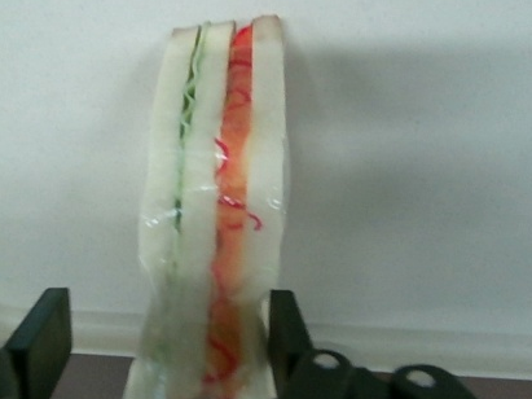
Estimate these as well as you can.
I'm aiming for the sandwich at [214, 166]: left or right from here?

Right

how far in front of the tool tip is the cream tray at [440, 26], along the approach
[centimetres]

5.8 cm

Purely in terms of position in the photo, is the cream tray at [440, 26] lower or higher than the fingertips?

Higher

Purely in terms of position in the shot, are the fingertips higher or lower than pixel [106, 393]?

Higher

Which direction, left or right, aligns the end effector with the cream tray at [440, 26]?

Right

